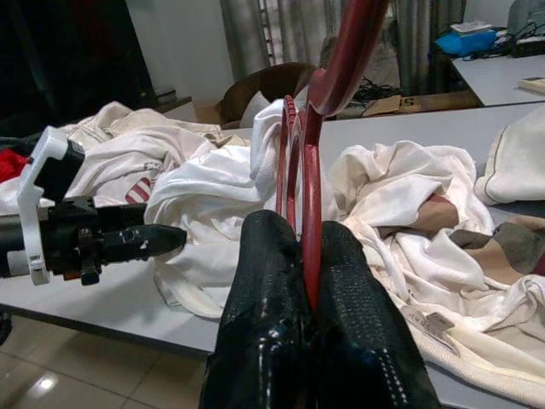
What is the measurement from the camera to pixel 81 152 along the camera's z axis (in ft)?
0.893

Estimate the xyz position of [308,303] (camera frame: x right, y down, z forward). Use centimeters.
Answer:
(0.7, 1.9, 6.4)

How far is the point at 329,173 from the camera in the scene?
0.442 m

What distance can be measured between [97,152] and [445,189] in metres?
0.529

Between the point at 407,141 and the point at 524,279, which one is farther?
the point at 407,141

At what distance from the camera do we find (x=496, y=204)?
0.386 metres

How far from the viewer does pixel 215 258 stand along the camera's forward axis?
0.300 m

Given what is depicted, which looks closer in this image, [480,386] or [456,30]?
[480,386]

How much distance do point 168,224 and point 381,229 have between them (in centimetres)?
19.9

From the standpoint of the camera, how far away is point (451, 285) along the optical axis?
0.259m

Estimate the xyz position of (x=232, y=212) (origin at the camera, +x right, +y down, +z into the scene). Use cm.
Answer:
(-3.4, 0.8, 30.1)

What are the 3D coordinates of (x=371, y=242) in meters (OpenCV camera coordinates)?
(0.091, 0.035, 0.311)

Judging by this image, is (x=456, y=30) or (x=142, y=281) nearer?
(x=142, y=281)

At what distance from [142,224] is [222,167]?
0.299 ft

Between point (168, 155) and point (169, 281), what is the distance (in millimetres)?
356

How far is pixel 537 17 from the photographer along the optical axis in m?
1.149

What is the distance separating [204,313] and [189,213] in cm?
9.3

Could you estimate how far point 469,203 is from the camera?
1.265 ft

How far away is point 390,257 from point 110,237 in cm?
23.0

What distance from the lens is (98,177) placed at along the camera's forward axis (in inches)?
21.68

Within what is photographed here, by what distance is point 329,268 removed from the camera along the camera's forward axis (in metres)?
0.067

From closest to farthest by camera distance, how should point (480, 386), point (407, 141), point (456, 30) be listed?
1. point (480, 386)
2. point (407, 141)
3. point (456, 30)

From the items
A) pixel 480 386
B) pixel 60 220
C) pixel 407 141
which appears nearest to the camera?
pixel 480 386
